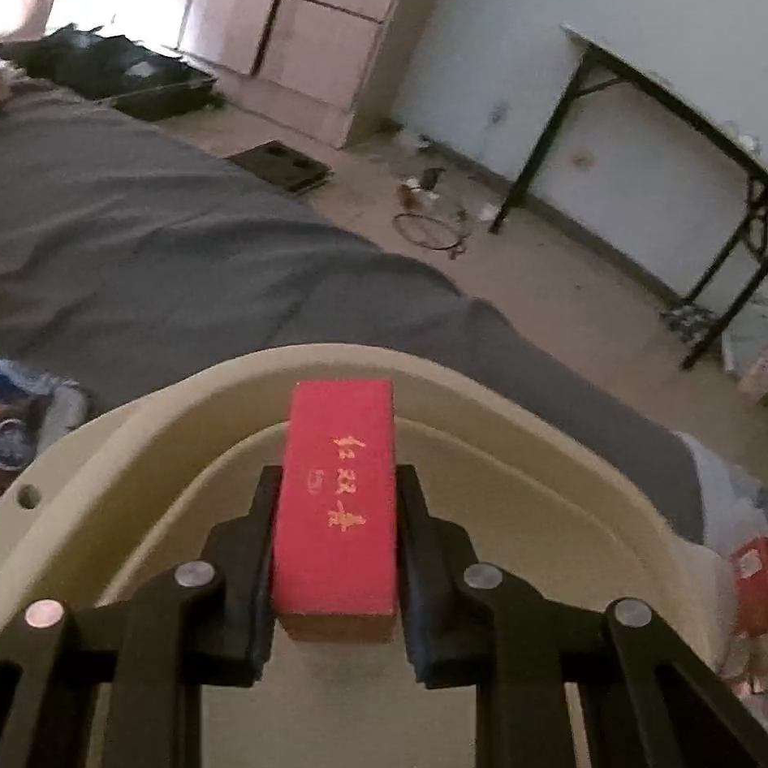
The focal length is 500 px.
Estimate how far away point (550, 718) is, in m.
0.045
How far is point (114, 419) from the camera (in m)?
0.140
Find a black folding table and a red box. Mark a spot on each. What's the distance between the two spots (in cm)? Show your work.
Black folding table: at (696, 121), depth ≈ 99.8 cm
Red box: at (336, 506), depth ≈ 9.0 cm
Difference across the image ≈ 125.1 cm
Depth difference = 99.8 - 9.0 = 90.8 cm
Straight-line distance = sqrt(difference across the image^2 + depth difference^2) = sqrt(125.1^2 + 90.8^2) = 154.6 cm
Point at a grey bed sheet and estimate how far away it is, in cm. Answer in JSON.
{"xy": [144, 244], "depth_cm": 23.2}
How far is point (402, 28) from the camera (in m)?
1.344
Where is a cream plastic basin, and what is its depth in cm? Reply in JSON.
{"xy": [176, 423], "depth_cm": 14.3}
